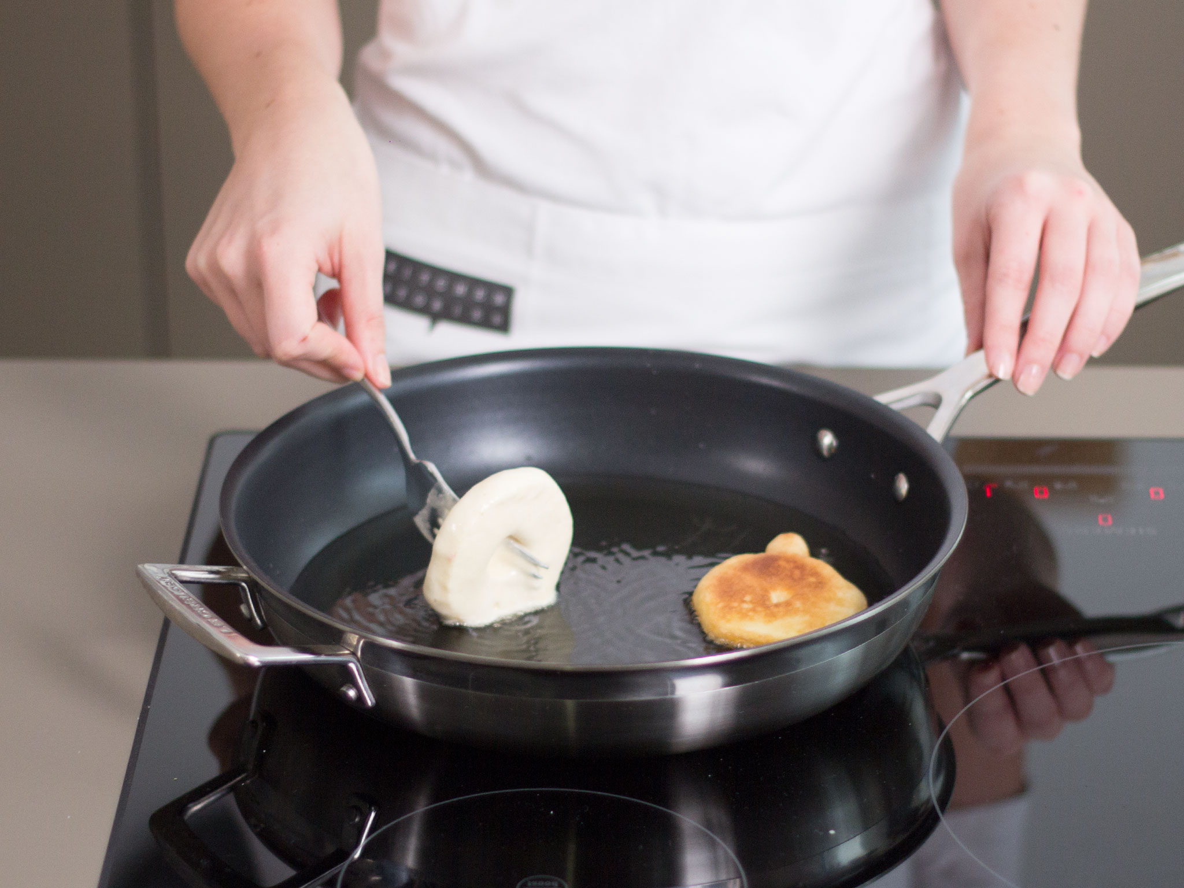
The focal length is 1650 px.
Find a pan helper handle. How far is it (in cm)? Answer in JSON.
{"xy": [233, 638], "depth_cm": 57.8}
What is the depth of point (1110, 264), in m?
0.78
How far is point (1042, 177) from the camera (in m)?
0.79
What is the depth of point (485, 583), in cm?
69.8
